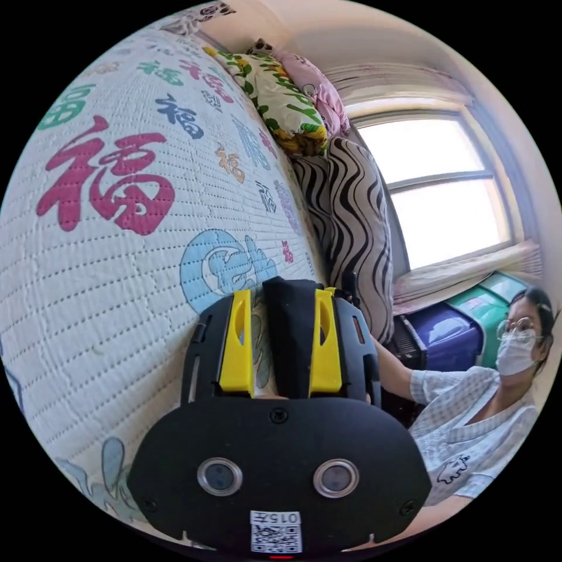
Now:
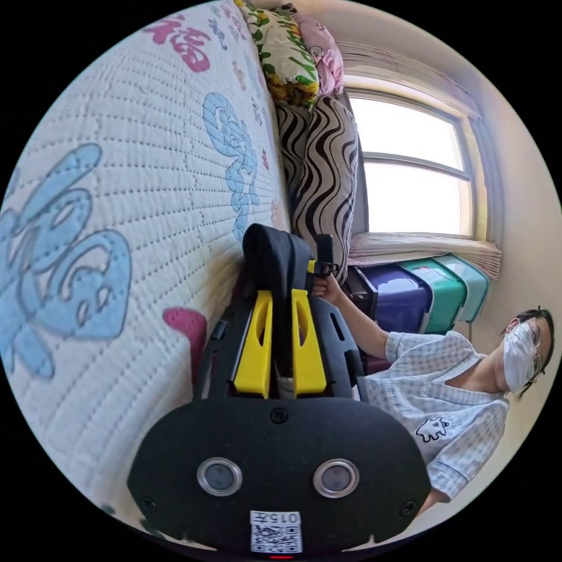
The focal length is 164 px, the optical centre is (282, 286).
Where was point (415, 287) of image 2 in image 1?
[466, 328]
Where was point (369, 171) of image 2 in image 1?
[397, 202]
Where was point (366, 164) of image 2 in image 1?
[394, 196]
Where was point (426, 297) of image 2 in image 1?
[477, 337]
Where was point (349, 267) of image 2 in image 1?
[395, 318]
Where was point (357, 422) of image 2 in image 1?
on the gripper
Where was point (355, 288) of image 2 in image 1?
[402, 346]
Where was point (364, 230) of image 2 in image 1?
[406, 271]
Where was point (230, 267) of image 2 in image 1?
hidden
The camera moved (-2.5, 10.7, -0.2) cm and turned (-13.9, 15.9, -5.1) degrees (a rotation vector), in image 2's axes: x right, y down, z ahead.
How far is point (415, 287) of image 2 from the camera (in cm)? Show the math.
Same point in image 1: (466, 328)
Lens distortion: too large to triangulate
Depth by eye ≈ 63.3 cm
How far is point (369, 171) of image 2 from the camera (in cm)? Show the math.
Same point in image 1: (397, 202)
Lens distortion: too large to triangulate
Depth by eye ≈ 97.6 cm
